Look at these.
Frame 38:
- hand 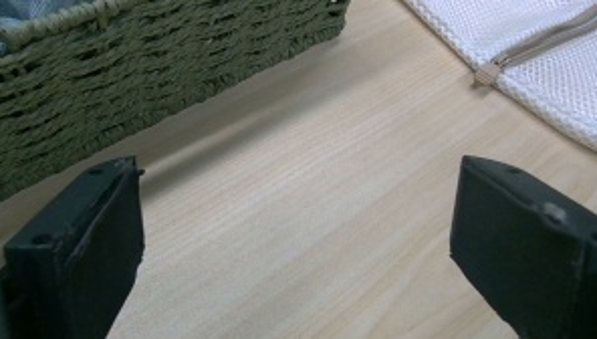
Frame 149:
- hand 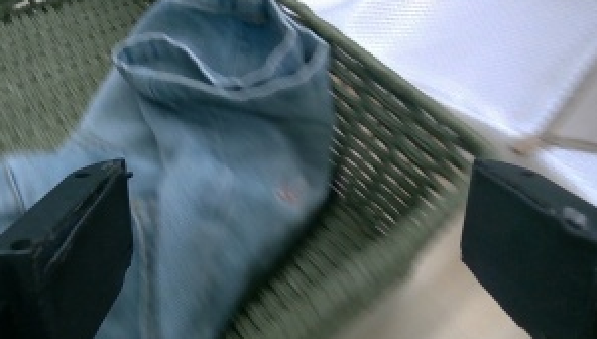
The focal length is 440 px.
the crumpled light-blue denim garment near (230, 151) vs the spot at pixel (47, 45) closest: The crumpled light-blue denim garment near (230, 151)
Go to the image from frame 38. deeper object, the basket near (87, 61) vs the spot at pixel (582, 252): The basket near (87, 61)
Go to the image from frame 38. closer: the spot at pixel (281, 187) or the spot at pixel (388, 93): The spot at pixel (281, 187)
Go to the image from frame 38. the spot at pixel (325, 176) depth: 8.3in
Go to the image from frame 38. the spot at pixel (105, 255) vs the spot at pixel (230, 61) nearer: The spot at pixel (105, 255)
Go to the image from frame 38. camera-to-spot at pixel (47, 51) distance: 5.4in
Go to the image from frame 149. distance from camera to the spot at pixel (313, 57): 9.4in
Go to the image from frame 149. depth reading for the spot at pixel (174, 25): 10.1in
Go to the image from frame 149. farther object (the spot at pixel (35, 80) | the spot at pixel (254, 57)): The spot at pixel (35, 80)
